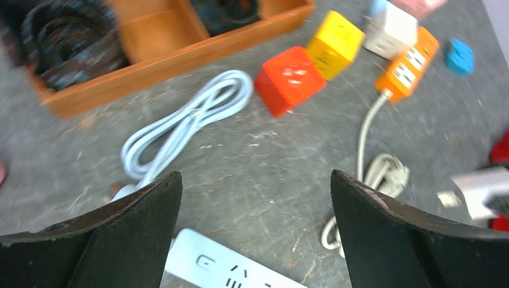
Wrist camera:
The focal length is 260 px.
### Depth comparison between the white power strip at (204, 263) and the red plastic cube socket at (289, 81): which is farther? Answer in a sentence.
That's the red plastic cube socket.

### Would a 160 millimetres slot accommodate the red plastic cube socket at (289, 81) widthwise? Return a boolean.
True

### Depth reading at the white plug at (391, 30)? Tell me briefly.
399 millimetres.

